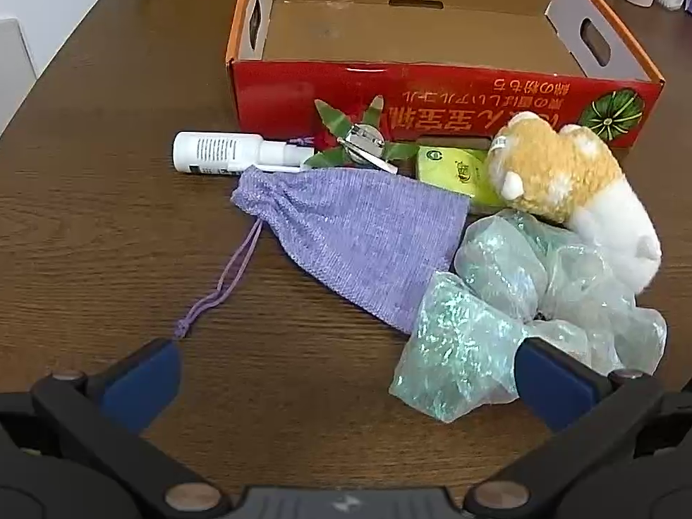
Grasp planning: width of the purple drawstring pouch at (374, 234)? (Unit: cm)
~7.5 centimeters
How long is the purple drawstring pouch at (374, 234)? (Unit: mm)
~115 millimeters
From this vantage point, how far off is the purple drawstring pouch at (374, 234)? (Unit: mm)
~319 millimeters
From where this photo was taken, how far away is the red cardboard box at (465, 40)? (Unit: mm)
~498 millimeters
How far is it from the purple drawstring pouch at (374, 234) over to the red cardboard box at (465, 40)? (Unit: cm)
~27.6 centimeters
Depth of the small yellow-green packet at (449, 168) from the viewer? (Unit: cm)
~35.0 centimeters
